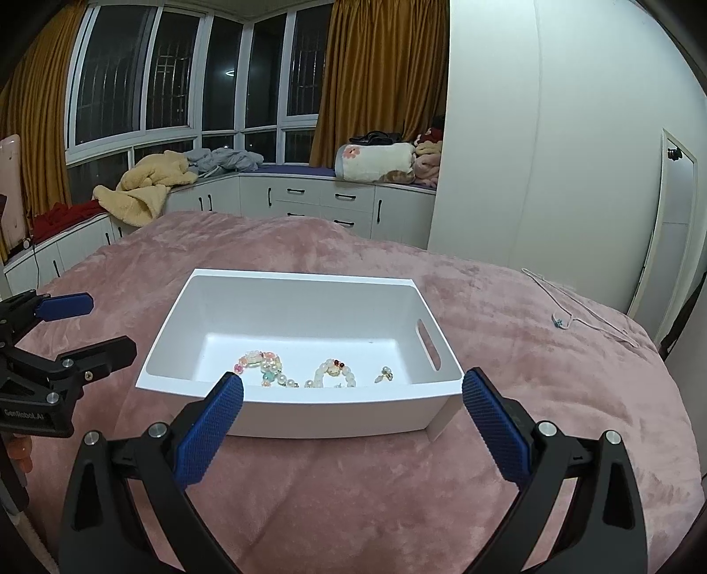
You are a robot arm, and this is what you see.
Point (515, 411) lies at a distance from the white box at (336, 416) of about seven inches.
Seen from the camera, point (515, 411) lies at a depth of three inches.
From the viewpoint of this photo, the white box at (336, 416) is nine inches away.
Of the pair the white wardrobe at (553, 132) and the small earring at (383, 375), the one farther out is the white wardrobe.
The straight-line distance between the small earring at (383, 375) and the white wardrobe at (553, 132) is forty-six inches.
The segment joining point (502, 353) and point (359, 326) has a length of nine inches.
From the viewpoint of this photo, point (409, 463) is nine inches away.
